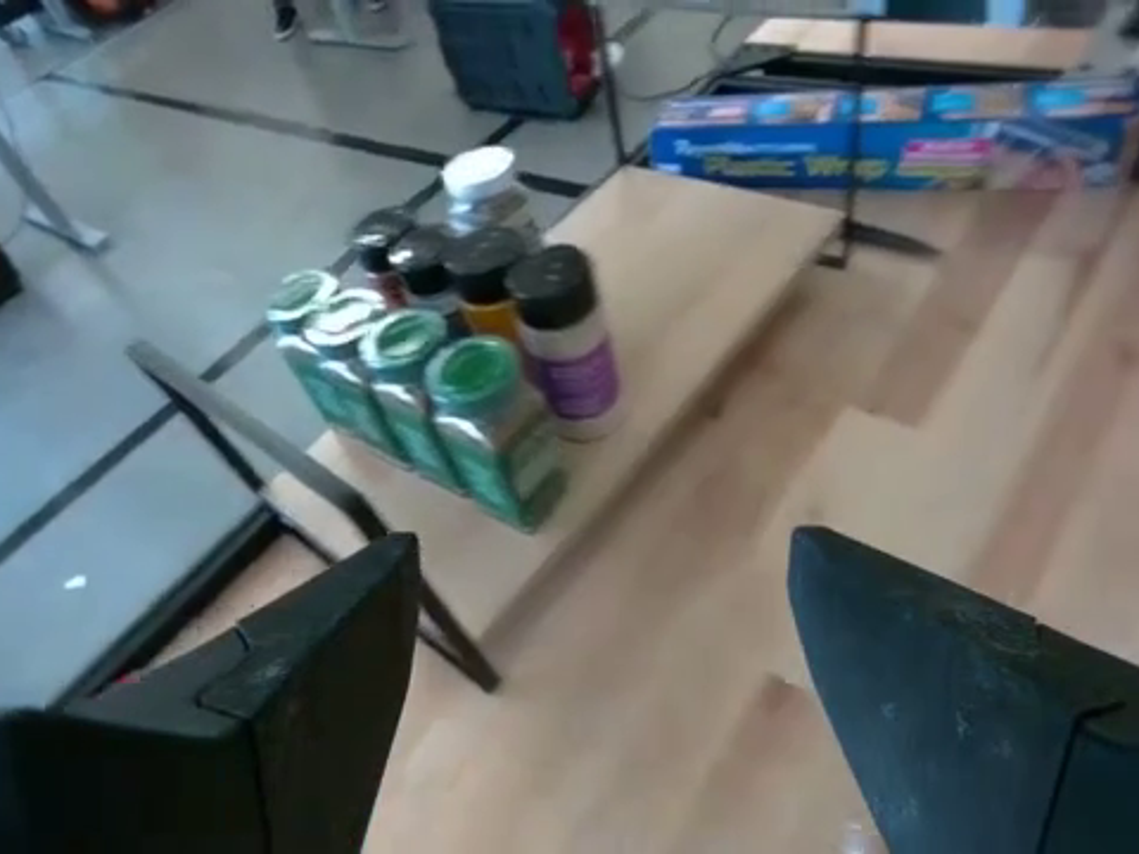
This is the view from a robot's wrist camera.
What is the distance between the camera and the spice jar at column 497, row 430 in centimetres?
36.7
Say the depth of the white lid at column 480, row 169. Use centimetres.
49.2
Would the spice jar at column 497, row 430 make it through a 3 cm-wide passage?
No.
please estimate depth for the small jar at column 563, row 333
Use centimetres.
39.8
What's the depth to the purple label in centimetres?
42.3
